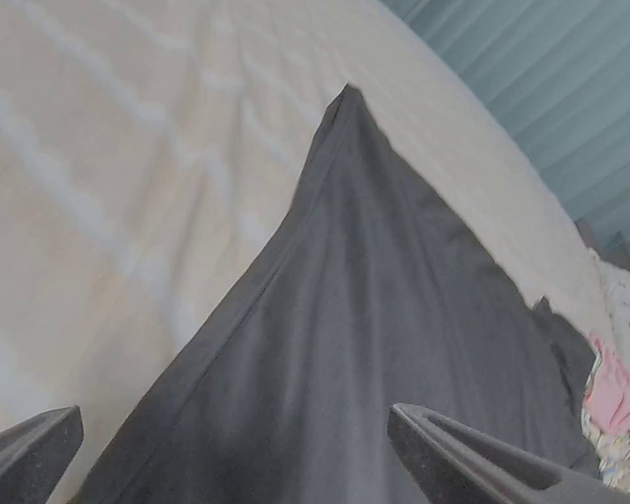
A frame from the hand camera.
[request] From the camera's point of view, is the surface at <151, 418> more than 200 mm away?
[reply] no
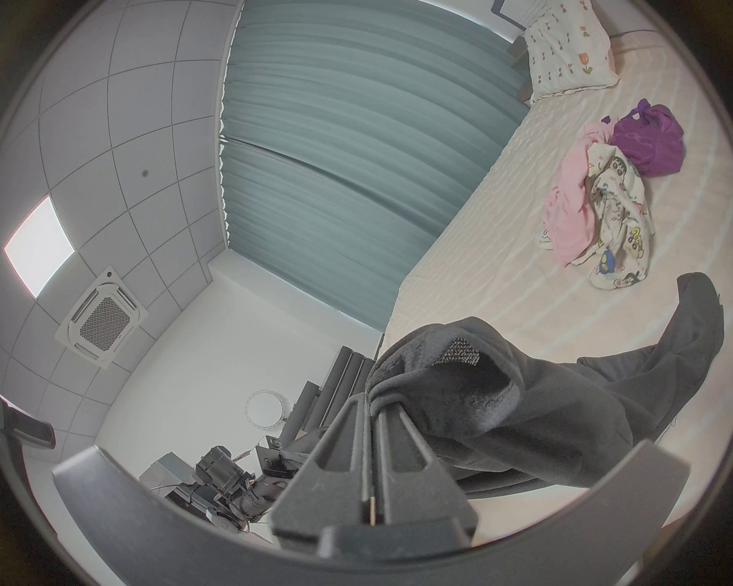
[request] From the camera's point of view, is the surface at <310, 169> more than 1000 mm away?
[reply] yes
